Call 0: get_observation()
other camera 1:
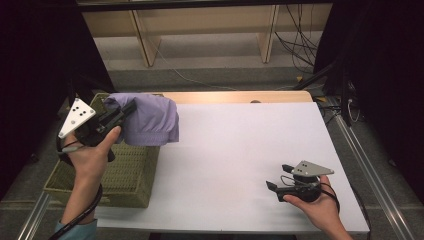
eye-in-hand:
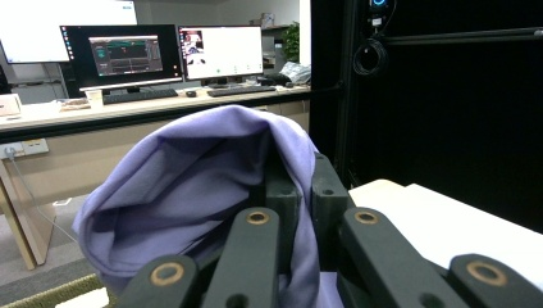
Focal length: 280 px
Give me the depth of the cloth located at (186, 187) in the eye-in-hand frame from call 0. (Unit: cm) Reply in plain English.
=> The cloth located at (186, 187) in the eye-in-hand frame from call 0 has a depth from the camera of 11 centimetres.
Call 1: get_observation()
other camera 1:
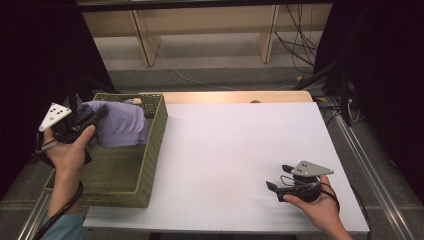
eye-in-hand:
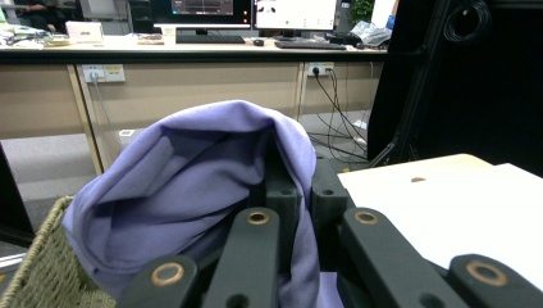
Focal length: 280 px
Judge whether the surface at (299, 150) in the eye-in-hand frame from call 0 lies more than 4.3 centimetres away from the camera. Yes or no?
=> Yes.
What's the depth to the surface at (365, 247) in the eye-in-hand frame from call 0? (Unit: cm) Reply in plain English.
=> In camera coordinates, the surface at (365, 247) in the eye-in-hand frame from call 0 has a depth of 6 centimetres.
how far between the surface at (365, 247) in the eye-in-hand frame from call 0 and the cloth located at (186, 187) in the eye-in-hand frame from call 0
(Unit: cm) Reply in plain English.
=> The estimated distance from the cloth located at (186, 187) in the eye-in-hand frame from call 0 to the surface at (365, 247) in the eye-in-hand frame from call 0 is 7 centimetres.
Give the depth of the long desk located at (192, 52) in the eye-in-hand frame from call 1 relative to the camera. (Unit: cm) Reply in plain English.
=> The long desk located at (192, 52) in the eye-in-hand frame from call 1 is at a depth of 101 centimetres.
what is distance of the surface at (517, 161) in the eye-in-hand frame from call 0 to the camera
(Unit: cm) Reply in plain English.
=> Along the camera's viewing axis, the surface at (517, 161) in the eye-in-hand frame from call 0 is 100 centimetres out.
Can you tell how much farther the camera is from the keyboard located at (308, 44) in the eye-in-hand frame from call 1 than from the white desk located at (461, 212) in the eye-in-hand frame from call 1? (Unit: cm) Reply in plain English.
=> From the camera, the keyboard located at (308, 44) in the eye-in-hand frame from call 1 is more distant than the white desk located at (461, 212) in the eye-in-hand frame from call 1 by 121 centimetres.
